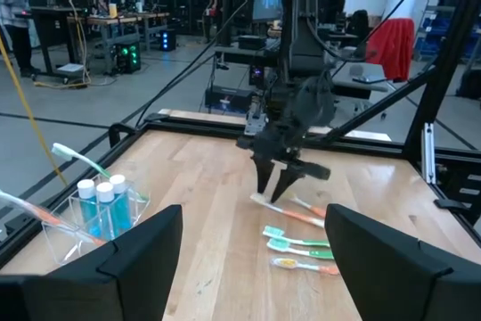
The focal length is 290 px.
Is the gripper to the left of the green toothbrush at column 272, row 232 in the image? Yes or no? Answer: Yes.
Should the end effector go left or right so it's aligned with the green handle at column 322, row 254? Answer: Right.
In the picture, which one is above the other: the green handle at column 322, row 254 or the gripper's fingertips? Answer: The gripper's fingertips.
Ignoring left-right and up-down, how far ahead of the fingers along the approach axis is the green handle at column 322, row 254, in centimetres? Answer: Roughly 27.1 centimetres.
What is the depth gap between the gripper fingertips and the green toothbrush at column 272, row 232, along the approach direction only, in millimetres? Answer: Roughly 315 millimetres.
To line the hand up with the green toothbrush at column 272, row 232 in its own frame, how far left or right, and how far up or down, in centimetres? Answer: 6.5 centimetres right, then 21.5 centimetres down.
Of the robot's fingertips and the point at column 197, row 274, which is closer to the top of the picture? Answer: The robot's fingertips.
